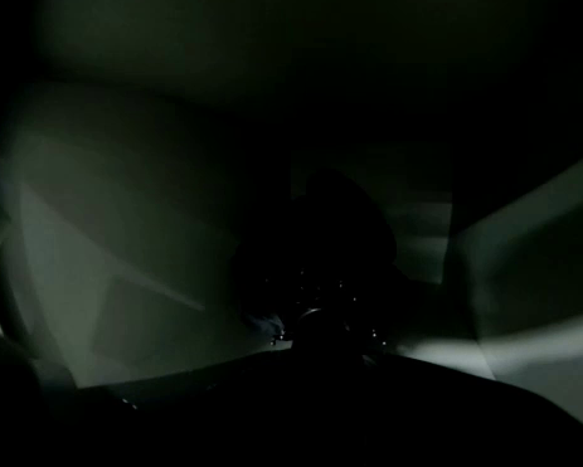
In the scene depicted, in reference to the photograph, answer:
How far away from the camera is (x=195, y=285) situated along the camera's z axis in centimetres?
20.3

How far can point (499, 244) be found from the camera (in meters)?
0.11

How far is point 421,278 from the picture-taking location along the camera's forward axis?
0.935 feet

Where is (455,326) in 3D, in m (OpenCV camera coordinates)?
(0.180, 0.101, 0.147)

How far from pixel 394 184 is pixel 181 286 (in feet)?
1.12

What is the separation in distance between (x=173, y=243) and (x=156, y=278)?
37 mm

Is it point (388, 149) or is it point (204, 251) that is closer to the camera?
point (204, 251)

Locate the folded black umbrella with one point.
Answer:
(324, 257)

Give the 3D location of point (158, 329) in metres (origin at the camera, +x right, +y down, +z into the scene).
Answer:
(-0.133, 0.086, 0.156)

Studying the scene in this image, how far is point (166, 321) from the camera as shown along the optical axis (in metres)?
0.17

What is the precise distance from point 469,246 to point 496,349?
0.436 ft

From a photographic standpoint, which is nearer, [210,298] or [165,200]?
[165,200]

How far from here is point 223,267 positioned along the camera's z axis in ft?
0.79

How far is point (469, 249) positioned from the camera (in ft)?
0.56

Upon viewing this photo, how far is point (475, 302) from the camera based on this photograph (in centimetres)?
13.3

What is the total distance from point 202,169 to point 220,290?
0.14m

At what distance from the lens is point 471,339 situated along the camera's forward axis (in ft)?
0.39

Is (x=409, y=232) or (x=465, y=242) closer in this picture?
(x=465, y=242)
